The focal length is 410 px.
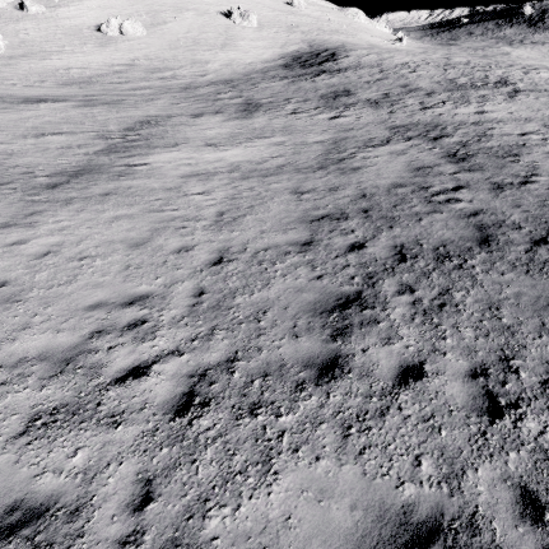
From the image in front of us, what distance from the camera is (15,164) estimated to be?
1467cm

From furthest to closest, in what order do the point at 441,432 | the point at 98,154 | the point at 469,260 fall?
1. the point at 98,154
2. the point at 469,260
3. the point at 441,432

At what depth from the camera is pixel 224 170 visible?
15.4m

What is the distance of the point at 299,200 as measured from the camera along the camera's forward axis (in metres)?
12.5

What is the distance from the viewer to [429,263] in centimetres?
910

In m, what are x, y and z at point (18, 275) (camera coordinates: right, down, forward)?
(-5.51, 0.01, 8.37)

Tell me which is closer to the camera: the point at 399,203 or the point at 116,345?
the point at 116,345

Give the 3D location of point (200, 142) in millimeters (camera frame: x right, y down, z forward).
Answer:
(-3621, -6480, 19095)

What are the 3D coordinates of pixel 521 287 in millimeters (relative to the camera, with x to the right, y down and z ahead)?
(4680, 195, 8229)

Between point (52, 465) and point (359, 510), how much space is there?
3.56 meters

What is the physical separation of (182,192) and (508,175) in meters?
10.9

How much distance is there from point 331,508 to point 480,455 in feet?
6.31

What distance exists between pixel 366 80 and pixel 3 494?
127 ft

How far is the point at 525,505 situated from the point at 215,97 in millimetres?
33452

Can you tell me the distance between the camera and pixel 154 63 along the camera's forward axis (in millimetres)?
54068

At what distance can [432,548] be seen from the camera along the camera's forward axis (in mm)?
4292

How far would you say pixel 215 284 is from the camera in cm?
845

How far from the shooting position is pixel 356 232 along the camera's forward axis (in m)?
10.5

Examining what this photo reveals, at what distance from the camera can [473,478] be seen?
491 centimetres

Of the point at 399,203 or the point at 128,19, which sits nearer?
the point at 399,203

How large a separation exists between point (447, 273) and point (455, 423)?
393 centimetres

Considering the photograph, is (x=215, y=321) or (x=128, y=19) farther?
(x=128, y=19)

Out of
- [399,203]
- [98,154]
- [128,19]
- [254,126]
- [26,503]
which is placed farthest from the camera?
[128,19]
